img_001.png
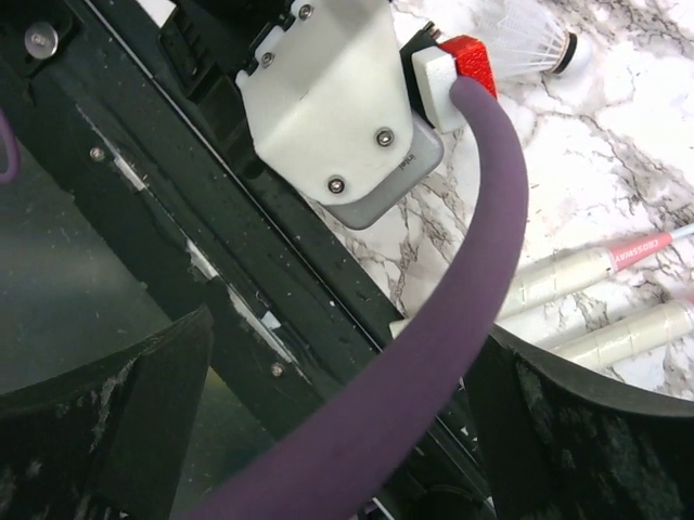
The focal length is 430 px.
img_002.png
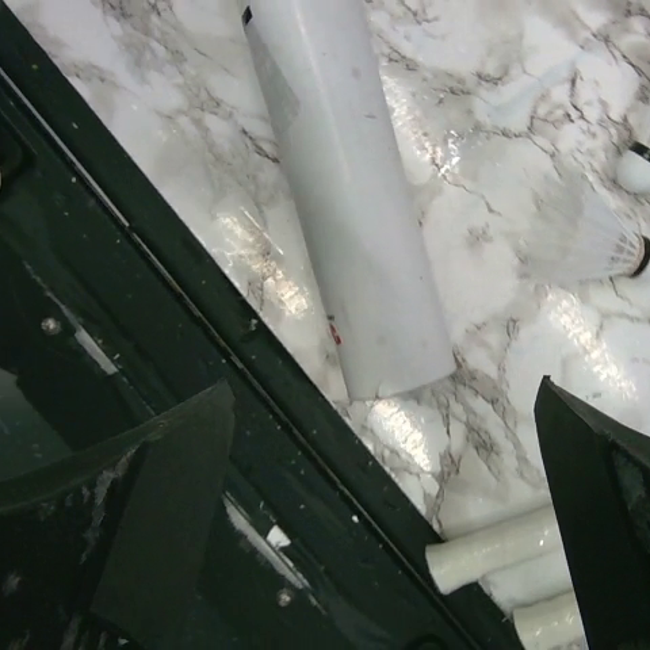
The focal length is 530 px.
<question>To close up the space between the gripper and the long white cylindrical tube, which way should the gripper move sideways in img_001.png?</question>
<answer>Right.</answer>
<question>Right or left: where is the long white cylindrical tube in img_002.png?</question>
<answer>Right.</answer>
